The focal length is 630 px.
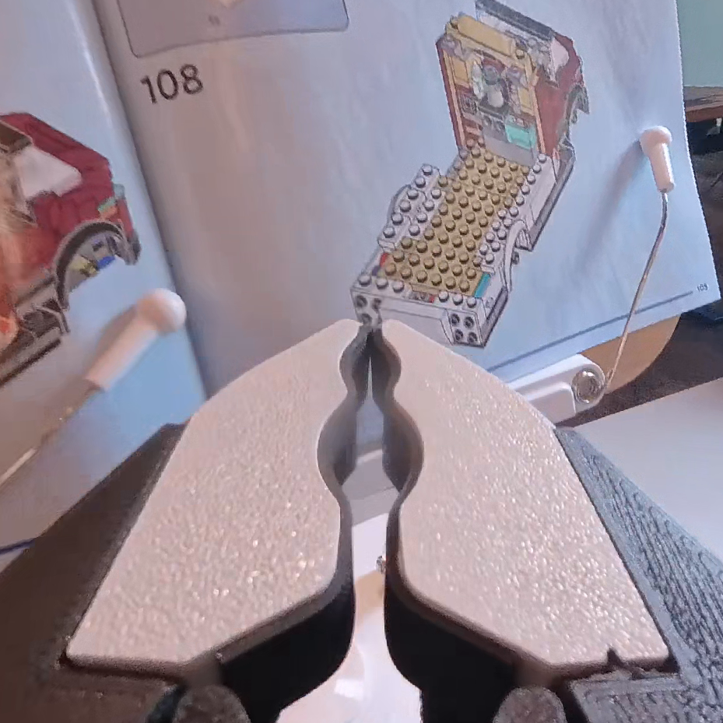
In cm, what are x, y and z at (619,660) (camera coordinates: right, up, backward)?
(2.6, -3.1, -6.3)

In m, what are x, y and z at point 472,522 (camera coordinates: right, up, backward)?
(0.014, -0.021, -0.079)

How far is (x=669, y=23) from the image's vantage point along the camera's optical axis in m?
0.215

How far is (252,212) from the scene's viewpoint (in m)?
0.153

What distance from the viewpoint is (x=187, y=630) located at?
0.218ft

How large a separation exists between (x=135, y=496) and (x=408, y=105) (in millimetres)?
128

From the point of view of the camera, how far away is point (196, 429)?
0.095 metres

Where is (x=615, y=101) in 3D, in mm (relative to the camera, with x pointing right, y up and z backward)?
(84, 86, -207)

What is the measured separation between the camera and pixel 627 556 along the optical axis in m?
0.075

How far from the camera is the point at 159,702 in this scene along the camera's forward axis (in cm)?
6.0

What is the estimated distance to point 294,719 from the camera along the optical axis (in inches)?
10.29

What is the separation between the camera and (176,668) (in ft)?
0.207

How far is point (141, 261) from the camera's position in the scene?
0.470 feet
